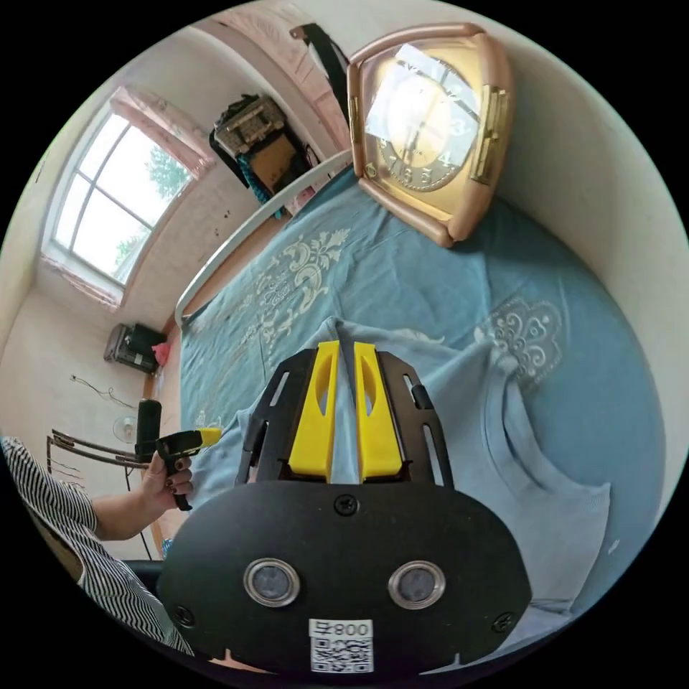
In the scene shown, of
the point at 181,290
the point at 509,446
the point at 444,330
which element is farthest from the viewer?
the point at 181,290

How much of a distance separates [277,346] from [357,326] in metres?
0.264

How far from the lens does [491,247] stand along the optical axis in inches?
13.70

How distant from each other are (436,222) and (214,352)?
0.901 m

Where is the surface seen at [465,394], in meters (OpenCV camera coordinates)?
(0.184, 0.065, 0.285)

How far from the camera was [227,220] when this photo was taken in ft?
9.102

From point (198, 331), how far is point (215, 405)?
513 mm

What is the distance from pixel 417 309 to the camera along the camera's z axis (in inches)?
15.61

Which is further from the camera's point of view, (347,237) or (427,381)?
(347,237)

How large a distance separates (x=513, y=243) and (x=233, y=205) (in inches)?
157.44

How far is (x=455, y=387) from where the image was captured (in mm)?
289

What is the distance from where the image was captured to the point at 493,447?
0.799ft

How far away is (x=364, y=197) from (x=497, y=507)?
3.030 ft

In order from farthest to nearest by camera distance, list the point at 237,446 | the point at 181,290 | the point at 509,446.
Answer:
1. the point at 181,290
2. the point at 237,446
3. the point at 509,446

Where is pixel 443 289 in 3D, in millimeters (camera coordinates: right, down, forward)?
(195, -130, 381)

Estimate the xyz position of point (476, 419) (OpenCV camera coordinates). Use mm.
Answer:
(201, 104, 271)

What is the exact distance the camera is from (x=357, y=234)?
1.848 feet

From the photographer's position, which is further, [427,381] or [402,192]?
[402,192]

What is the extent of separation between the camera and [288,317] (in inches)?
22.99

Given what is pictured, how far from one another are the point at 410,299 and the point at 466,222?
0.199 metres

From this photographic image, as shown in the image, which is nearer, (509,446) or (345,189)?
(509,446)

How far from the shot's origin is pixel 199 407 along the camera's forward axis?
698 mm

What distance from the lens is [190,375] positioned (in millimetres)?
819
